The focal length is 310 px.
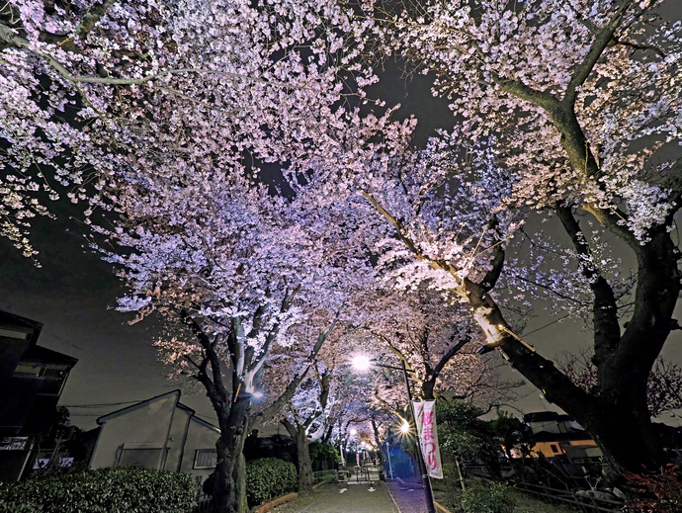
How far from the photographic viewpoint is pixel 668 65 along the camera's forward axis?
266 inches

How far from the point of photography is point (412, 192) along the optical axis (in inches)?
455

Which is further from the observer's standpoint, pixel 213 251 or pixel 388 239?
pixel 213 251

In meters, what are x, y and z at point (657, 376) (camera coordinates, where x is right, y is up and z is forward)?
(16.34, -6.17, 15.80)

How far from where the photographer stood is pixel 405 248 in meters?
9.63

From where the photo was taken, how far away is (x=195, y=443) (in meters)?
20.2

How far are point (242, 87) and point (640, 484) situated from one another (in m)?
11.7

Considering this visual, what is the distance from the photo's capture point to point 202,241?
1178 cm

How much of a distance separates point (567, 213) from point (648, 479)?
650 cm

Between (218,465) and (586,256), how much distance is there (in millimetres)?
12092

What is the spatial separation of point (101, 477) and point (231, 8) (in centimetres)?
1137

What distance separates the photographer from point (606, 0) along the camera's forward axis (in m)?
6.16

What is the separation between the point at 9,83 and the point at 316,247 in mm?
9920

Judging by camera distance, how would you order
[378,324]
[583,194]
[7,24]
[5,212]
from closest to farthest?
1. [7,24]
2. [583,194]
3. [5,212]
4. [378,324]

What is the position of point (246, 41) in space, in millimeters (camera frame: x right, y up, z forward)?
(-2341, 5344, 7598)

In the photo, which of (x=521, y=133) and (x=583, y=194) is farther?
(x=521, y=133)

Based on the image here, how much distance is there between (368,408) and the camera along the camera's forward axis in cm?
3222

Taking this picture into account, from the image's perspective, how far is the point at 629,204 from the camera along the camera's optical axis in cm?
588

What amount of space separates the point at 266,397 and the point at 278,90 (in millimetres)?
21641

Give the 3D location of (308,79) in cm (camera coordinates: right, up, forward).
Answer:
(-88, 486, 842)

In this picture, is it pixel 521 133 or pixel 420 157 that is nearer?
pixel 521 133

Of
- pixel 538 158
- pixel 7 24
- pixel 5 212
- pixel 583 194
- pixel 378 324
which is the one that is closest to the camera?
pixel 7 24

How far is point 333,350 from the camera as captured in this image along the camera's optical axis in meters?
19.8
